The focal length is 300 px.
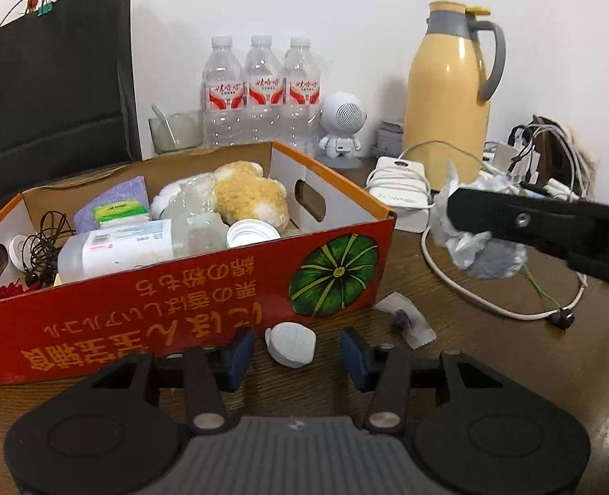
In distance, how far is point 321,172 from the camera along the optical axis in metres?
0.26

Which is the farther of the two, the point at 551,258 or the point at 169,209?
the point at 551,258

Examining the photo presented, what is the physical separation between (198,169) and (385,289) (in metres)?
0.24

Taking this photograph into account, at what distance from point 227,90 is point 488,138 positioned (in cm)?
68.4

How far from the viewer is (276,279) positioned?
0.16 metres

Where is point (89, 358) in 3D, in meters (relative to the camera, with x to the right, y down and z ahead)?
(-0.124, 0.062, 0.132)

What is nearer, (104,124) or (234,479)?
(234,479)

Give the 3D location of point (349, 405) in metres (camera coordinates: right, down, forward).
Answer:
(0.024, 0.084, 0.143)

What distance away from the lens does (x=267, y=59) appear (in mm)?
407

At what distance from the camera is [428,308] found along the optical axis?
0.21 m

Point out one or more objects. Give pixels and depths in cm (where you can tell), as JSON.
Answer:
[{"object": "yellow plush toy", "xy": [251, 195], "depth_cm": 25.6}, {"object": "small clear packet", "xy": [404, 320]}, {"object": "green-and-white pack", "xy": [118, 213], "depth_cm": 22.8}, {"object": "wooden table", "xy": [480, 352]}, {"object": "red cardboard box", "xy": [203, 308], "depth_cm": 14.8}, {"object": "dark coiled cord", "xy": [50, 235]}]

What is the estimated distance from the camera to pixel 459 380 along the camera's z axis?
0.226 ft

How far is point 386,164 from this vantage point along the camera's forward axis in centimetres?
39.4

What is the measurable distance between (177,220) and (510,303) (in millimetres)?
269

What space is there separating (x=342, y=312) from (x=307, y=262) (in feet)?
0.19

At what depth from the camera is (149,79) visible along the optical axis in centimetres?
38.0

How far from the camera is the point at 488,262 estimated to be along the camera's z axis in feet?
0.36

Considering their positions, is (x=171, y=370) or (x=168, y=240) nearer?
(x=171, y=370)
